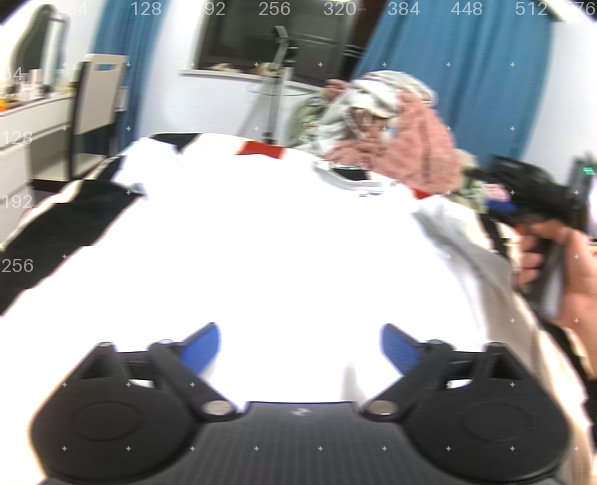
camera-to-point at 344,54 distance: 142 centimeters
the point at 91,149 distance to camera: 133 centimeters
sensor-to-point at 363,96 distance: 109 centimeters
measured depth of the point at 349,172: 62 centimeters
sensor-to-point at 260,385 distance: 18 centimeters
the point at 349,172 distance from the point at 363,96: 74 centimeters
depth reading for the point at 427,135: 106 centimeters
